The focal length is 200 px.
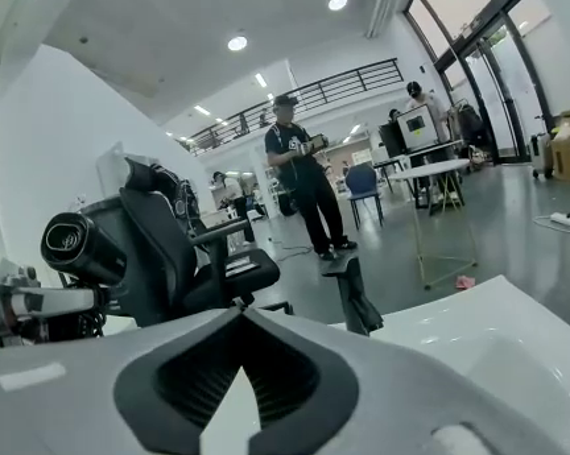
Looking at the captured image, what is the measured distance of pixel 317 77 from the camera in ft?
16.462

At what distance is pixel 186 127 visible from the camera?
223.62 inches

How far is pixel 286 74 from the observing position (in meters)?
5.210

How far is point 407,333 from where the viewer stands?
328mm

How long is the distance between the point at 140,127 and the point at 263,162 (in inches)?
137.42

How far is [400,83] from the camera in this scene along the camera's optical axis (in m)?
4.467

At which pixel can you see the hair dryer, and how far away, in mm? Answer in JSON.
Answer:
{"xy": [78, 247], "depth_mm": 140}

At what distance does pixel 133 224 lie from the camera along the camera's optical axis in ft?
2.985

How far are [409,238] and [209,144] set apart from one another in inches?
234.25

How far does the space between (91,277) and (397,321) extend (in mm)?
501

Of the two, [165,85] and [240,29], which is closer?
[240,29]

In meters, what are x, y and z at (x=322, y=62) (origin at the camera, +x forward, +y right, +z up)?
(4.777, 1.295, 4.705)

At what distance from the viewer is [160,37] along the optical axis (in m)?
2.884

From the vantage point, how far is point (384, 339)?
0.333 metres

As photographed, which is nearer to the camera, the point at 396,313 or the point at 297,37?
the point at 396,313

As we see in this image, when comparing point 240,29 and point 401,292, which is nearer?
point 401,292

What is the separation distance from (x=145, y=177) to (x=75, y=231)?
0.939m

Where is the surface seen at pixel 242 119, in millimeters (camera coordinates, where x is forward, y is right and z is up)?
(5432, -1211, 3291)
